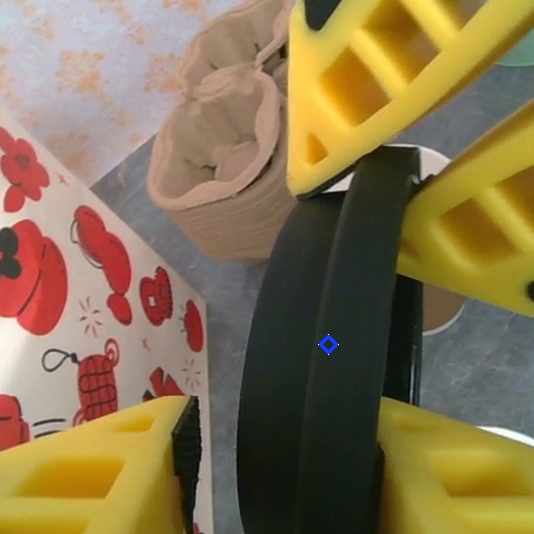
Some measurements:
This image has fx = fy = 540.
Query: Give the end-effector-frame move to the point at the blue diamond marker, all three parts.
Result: Right by 0.7 centimeters, up by 3.0 centimeters, back by 1.7 centimeters
